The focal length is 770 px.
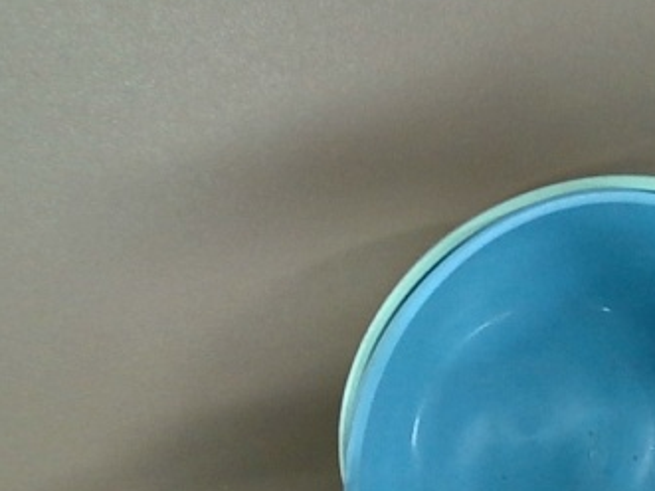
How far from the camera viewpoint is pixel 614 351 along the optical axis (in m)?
0.229

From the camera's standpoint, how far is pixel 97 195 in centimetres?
23.5

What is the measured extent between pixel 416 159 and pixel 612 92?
6.2 cm

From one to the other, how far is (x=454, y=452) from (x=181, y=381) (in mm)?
90

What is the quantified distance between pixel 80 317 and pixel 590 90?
0.560ft

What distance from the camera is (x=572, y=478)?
0.235 meters

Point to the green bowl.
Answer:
(618,183)

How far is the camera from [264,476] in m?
0.253

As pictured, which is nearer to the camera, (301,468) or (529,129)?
(529,129)

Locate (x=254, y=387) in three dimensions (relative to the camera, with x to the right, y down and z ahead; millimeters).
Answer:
(-23, 46, 247)

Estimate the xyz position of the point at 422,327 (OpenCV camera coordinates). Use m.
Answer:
(0.028, 0.024, 0.221)

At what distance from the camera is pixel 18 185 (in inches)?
9.26

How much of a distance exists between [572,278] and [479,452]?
0.063 m

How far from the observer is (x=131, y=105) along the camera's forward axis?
0.754 ft

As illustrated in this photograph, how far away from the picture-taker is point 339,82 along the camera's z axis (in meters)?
0.227

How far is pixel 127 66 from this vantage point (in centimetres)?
22.7

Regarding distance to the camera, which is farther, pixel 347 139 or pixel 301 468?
pixel 301 468

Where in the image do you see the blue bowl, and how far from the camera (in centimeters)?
(614, 460), 23.3 centimeters
